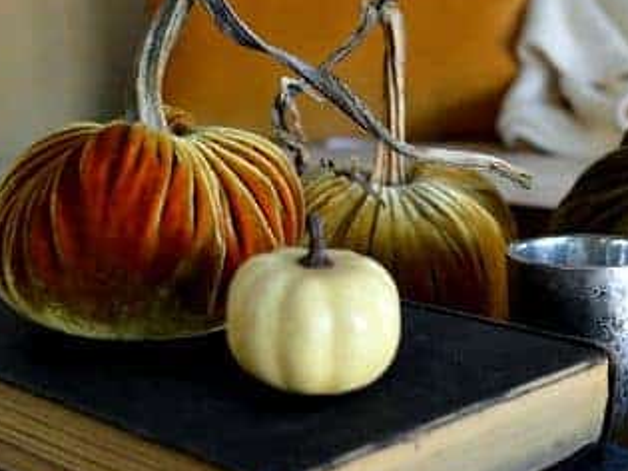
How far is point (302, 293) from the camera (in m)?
0.442
